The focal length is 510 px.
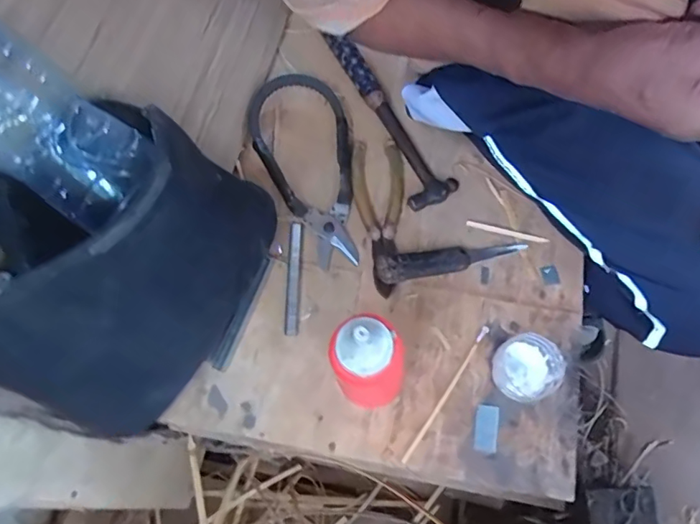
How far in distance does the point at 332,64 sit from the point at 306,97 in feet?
0.389

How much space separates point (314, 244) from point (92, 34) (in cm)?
24.6

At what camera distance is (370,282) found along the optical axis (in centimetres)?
49.7

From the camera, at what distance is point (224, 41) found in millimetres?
518

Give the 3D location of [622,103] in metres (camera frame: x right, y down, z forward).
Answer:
(0.168, -0.098, 0.309)

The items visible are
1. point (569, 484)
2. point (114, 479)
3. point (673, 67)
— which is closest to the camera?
point (673, 67)

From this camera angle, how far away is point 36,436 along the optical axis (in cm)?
40.1

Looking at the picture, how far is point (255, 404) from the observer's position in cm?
45.5

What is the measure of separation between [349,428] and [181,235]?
22.3 cm

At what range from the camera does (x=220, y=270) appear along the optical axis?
396 mm

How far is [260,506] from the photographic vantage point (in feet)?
2.376

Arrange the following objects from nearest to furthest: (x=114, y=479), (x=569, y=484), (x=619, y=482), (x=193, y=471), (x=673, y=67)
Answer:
1. (x=673, y=67)
2. (x=569, y=484)
3. (x=114, y=479)
4. (x=193, y=471)
5. (x=619, y=482)

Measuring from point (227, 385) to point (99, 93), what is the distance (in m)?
0.258

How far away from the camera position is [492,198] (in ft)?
1.726

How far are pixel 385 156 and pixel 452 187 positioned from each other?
0.081 metres

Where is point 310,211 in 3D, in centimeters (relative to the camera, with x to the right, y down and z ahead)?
(-3.9, -5.0, 51.3)

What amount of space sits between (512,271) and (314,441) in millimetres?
246

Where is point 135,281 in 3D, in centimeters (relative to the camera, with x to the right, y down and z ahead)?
(-13.7, 1.2, 33.4)

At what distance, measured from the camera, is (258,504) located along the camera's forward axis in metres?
0.722

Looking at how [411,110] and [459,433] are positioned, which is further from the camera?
[411,110]

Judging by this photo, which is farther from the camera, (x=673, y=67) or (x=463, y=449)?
(x=463, y=449)

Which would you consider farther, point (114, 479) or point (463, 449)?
point (114, 479)

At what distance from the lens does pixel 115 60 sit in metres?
0.402
